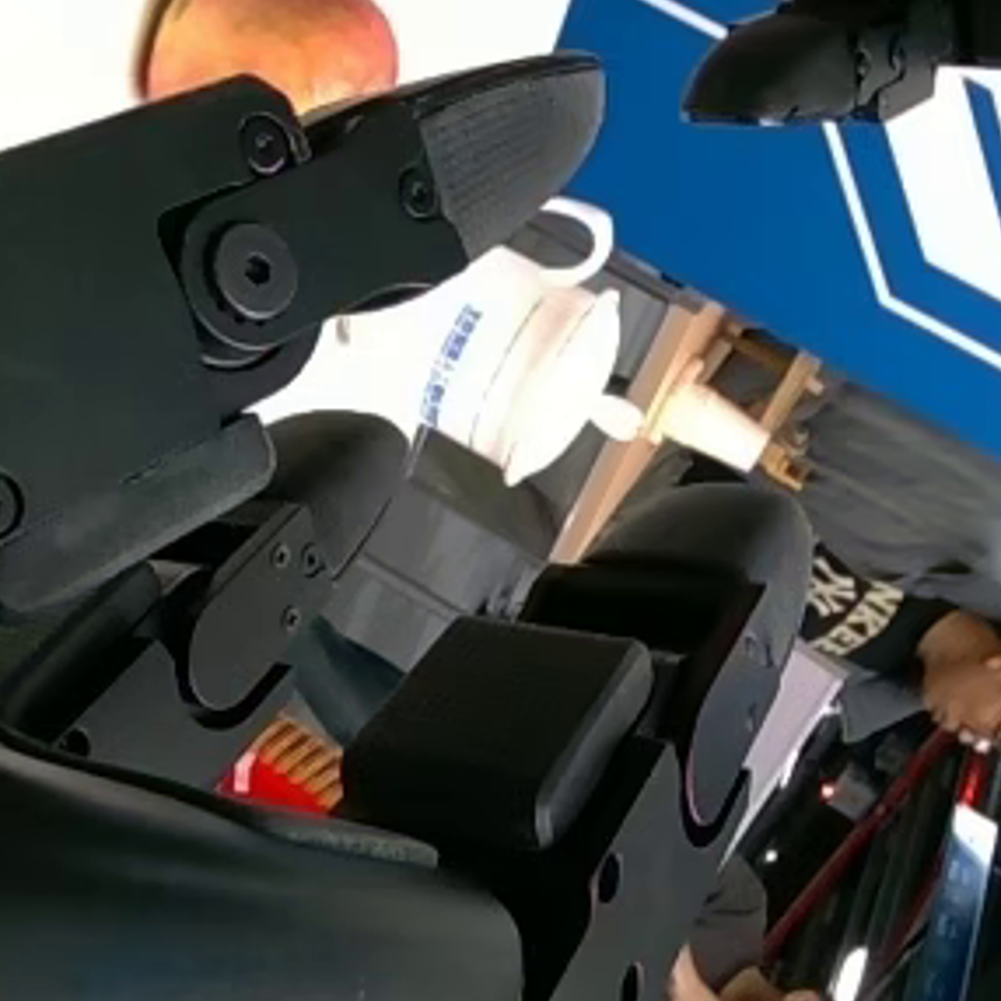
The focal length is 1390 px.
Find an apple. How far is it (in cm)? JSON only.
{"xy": [288, 22], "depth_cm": 37.5}
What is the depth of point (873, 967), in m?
4.79
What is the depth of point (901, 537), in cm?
165.4
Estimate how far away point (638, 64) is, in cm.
121.1
